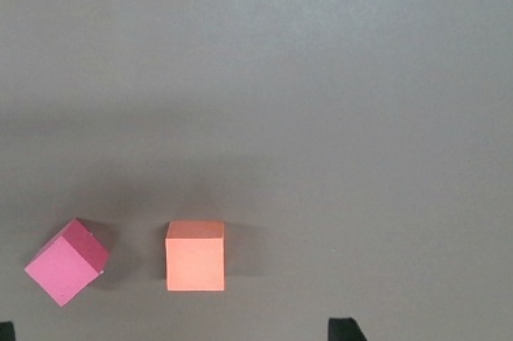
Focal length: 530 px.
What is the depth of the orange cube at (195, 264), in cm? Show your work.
Real size ≈ 7.5 cm
Opposite edges: (195, 221), (195, 289)
Size in pixels = 289 - 221 = 68 px
Depth = focal length * real size / size in pixels = 530 * 7.5 / 68 = 58.5 cm
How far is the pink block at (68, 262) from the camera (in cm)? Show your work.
Real size ≈ 7.5 cm
Opposite edges: (43, 287), (94, 238)
Size in pixels = sqrt((94 - 43)^2 + (287 - 238)^2) = 71 px
Depth = focal length * real size / size in pixels = 530 * 7.5 / 71 = 56.0 cm
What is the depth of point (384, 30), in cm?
57.0
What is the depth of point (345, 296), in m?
0.63
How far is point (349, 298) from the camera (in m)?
0.63
